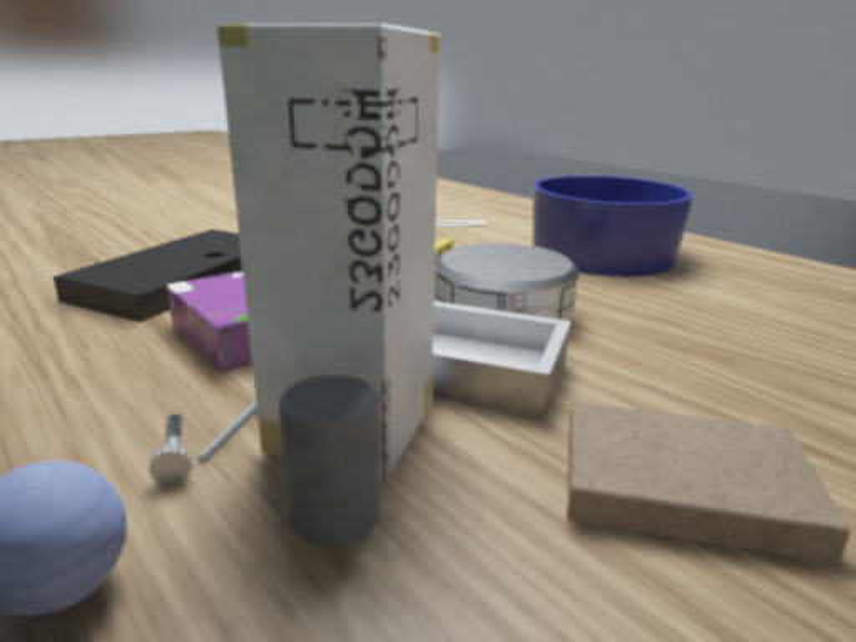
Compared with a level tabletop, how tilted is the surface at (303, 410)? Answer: about 1°
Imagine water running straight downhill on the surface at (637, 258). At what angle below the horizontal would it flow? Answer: about 85°
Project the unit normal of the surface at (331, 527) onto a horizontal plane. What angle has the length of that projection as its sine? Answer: about 90°
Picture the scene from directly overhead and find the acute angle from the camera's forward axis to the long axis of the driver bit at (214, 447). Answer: about 15°
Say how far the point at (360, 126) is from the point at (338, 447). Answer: about 4 inches
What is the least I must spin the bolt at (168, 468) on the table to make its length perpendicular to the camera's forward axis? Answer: about 72°
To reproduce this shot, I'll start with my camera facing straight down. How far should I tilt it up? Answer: about 67°
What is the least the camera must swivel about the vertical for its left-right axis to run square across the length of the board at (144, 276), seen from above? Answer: about 25°
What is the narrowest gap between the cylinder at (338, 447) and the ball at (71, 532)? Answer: about 2 inches
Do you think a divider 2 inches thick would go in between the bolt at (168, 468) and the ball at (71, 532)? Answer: nope
